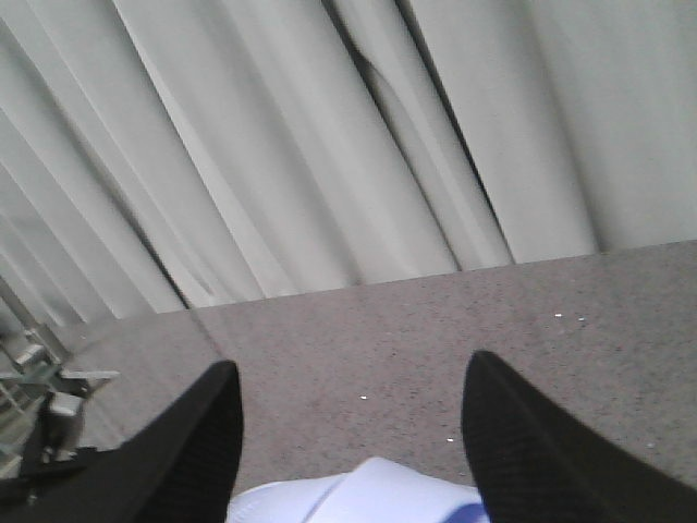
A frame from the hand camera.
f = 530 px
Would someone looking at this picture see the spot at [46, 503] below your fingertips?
Yes.

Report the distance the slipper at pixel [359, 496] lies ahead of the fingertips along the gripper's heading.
Looks like 0.152 m.

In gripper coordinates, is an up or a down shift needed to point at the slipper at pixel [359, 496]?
Move down.

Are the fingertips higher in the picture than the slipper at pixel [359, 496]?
Yes.

